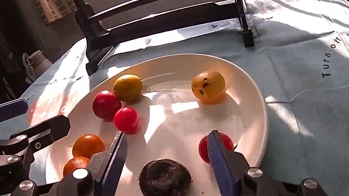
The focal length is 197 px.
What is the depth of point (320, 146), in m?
0.132
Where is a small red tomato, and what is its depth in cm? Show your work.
Location: (126, 120)
Edges: (117, 110), (137, 130)
Apparent size = sqrt((137 - 117)^2 + (130 - 110)^2) = 28 px
Actual size: about 3.3 cm
Distance from the camera = focal length * actual size / apparent size = 197 * 3.3 / 28 = 23.2 cm
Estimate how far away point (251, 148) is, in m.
0.149
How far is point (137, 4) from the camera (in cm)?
38.2
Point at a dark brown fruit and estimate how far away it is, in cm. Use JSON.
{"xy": [165, 181], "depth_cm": 14.5}
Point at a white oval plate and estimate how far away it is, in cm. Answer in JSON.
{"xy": [255, 101], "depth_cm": 17.9}
